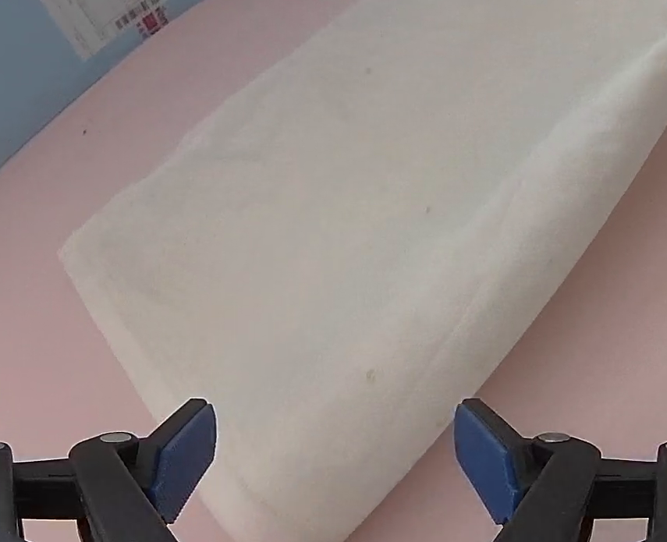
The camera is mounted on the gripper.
What is the distance between the camera and the spot at pixel <108, 402> in centimetres? Round it.
Answer:
about 25 centimeters
Need the farther of the spot at pixel <509, 281> and the white shopping bag at pixel <336, 198> from the camera.
Answer:
the white shopping bag at pixel <336, 198>
What depth does the camera see the spot at pixel <486, 36> at in centimetres? Round it.
Answer:
about 31 centimeters
What is the Euclidean distance between the white shopping bag at pixel <336, 198> and the spot at pixel <486, 36> in centimetres? Round it.
Answer:
about 14 centimeters
How far is the spot at pixel <635, 510> away from the spot at pixel <108, 402> in centimetres? Round it.
Answer:
about 23 centimeters
Compare the spot at pixel <635, 510> with the spot at pixel <385, 423>: which one is closer to the camera?
Answer:
the spot at pixel <635, 510>
